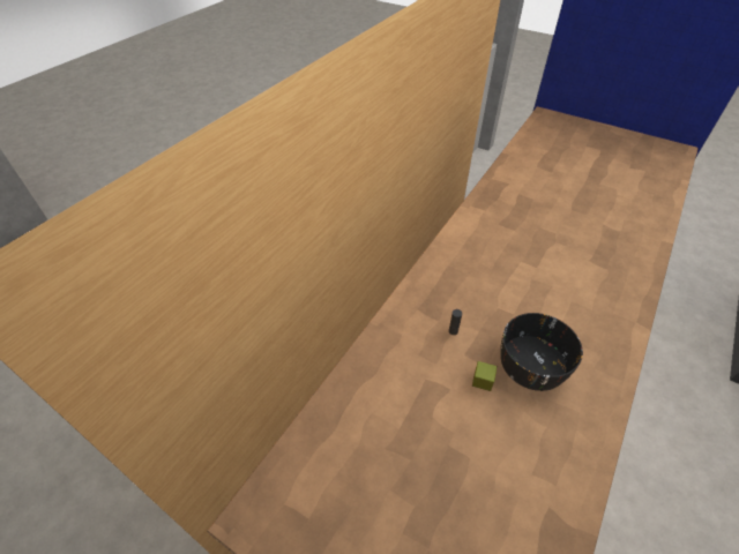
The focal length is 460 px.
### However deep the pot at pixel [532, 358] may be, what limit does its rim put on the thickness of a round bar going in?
15.4 centimetres.

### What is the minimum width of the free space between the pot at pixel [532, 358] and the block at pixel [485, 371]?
2.1 centimetres.

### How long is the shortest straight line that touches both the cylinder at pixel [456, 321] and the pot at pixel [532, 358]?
9.2 centimetres.

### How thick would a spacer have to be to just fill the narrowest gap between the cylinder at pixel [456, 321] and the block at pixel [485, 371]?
9.8 centimetres.

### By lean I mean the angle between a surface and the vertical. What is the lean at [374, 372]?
90°.

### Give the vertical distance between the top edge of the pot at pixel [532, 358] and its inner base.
7.0 centimetres.

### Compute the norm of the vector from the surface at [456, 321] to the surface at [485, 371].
12.6 centimetres.

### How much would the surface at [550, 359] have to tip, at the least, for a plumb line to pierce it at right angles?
0°.

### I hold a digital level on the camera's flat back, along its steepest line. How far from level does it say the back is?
43°.

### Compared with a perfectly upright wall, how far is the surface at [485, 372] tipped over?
89°.

